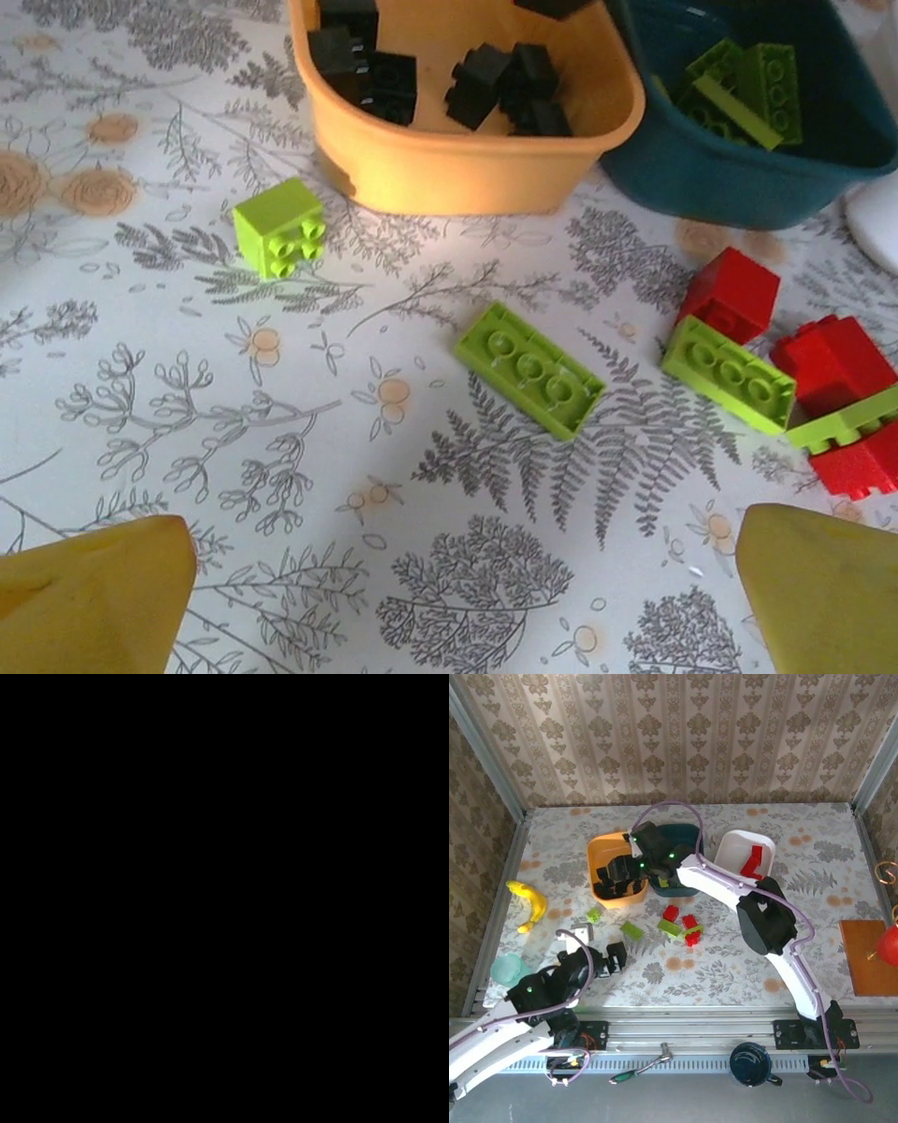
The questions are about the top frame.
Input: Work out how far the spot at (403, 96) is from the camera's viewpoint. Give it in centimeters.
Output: Approx. 27.7 cm
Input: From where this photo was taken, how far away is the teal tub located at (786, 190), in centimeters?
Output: Approx. 28.8 cm
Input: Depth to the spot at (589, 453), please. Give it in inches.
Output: Approx. 9.5 in
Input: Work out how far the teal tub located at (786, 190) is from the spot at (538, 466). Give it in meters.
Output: Approx. 0.201 m
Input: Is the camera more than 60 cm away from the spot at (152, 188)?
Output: No
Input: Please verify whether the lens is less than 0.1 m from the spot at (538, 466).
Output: No
